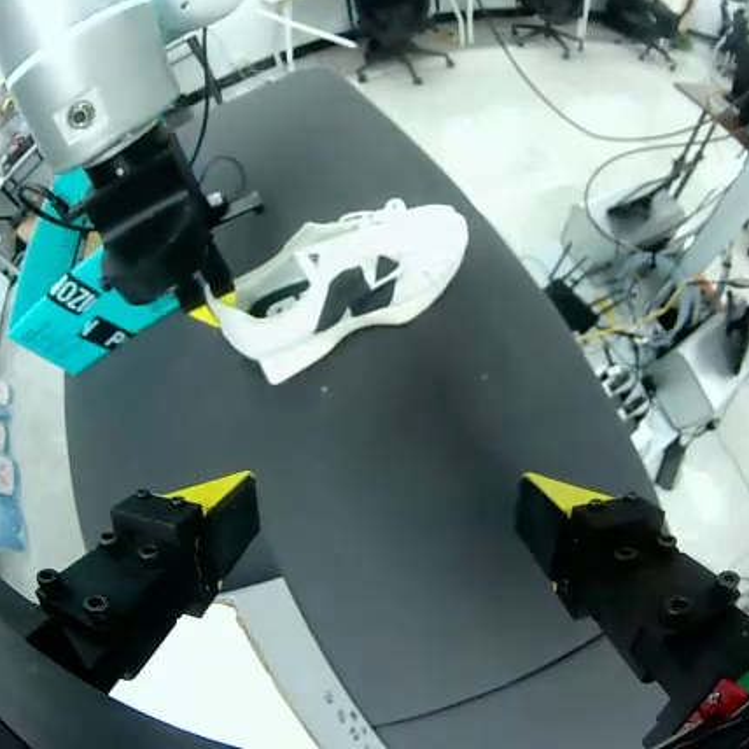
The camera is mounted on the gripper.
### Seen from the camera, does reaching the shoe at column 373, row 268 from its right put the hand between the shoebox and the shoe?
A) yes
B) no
B

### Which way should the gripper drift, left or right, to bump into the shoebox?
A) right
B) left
B

